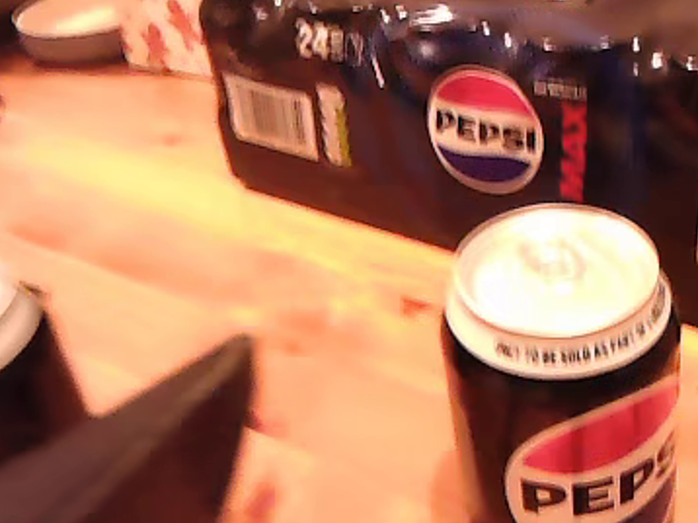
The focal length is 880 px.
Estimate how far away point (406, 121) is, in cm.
40.6
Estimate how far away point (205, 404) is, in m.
0.111
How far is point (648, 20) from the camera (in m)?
0.357
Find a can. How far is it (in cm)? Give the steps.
Location: (560, 330)
Edge pixels: (453, 418), (673, 418)
Span in the image = 673 - 453 = 220 px
Real span: about 5.7 cm
Depth = focal length * real span / span in the image = 880 * 5.7 / 220 = 22.8 cm
